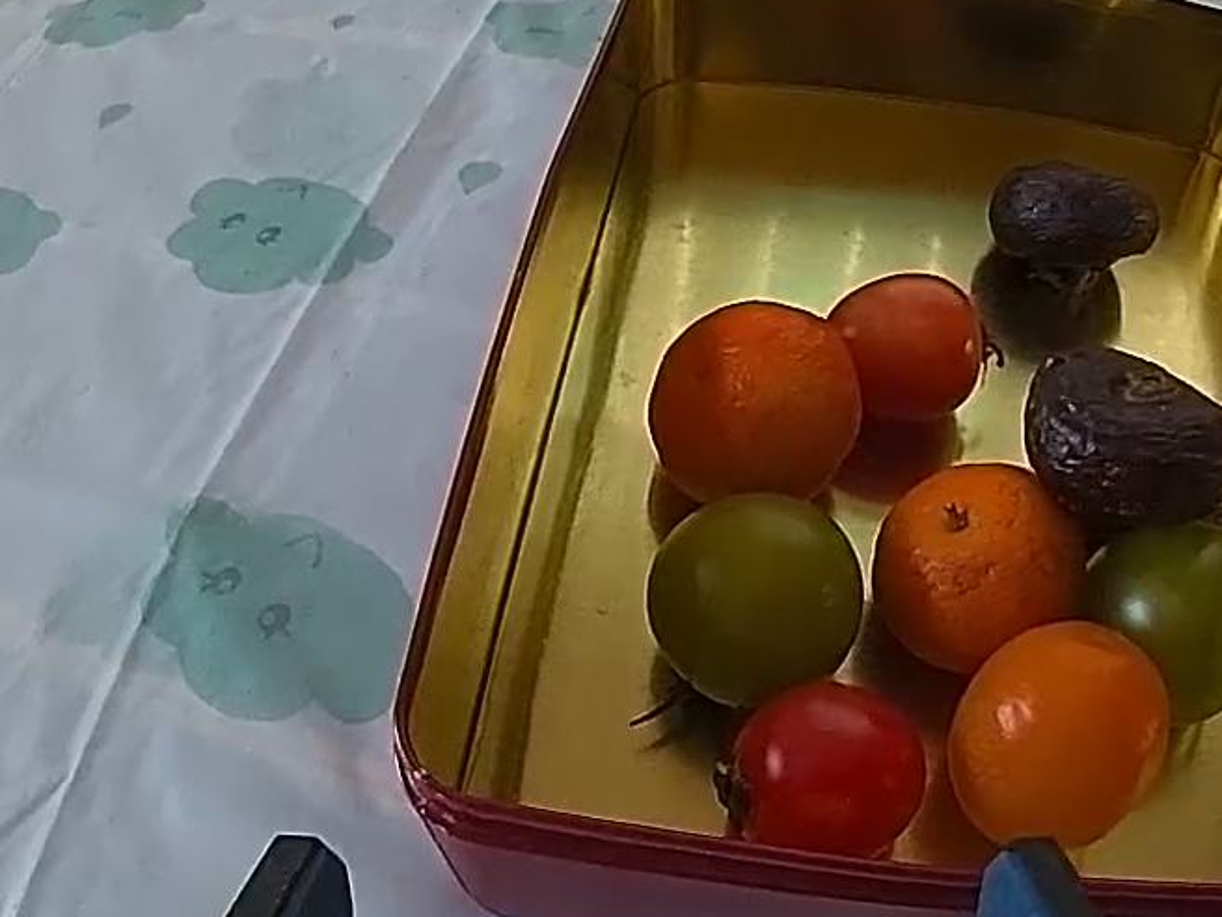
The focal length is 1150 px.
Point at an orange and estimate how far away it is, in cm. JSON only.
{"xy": [975, 548], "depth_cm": 18.6}
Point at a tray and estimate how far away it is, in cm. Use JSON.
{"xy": [788, 120], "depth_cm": 29.6}
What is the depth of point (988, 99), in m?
0.296
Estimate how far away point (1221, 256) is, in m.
0.271
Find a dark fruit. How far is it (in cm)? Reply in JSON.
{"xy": [1120, 440], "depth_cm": 18.2}
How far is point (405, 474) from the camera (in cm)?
23.5
